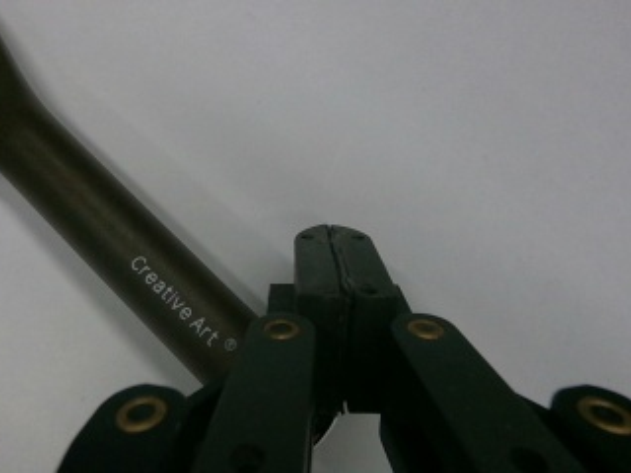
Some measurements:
### Please determine how far apart point <452, 308> and the handle at <103, 267> are.
Close to 94 mm.

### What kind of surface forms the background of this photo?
The background is a plain, smooth, pale grey or white surface.

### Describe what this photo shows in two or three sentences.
A dark robotic gripper with brass-coloured rings at its joints reaches in from the bottom of the view, with its two fingers closed together. Beside it, a long dark brown object with white lettering runs diagonally from the upper left toward the gripper. The background is a plain, pale grey surface.

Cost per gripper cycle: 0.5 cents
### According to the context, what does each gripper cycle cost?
Each gripper cycle costs 0.5 cents.

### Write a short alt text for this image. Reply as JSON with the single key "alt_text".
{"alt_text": "A dark gripper with closed fingers next to a long brown object with white lettering on a pale surface"}

